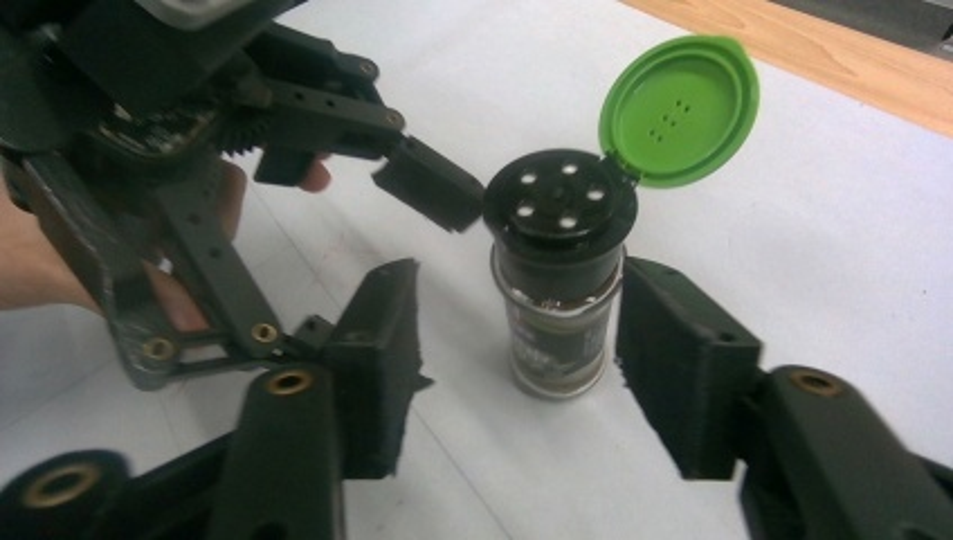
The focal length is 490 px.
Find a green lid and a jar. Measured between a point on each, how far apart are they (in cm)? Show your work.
Green lid: pixel (679, 109), depth ≈ 13.0 cm
Jar: pixel (563, 295), depth ≈ 13.6 cm
Gap in the image plane ≈ 5.9 cm
Depth gap = 13.6 - 13.0 = 0.6 cm
Straight-line distance = √(gap in the image plane² + depth gap²) = √(5.9² + 0.6²) = 5.9 cm
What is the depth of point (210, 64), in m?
0.095
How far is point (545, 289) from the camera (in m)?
0.134
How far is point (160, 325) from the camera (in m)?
0.102
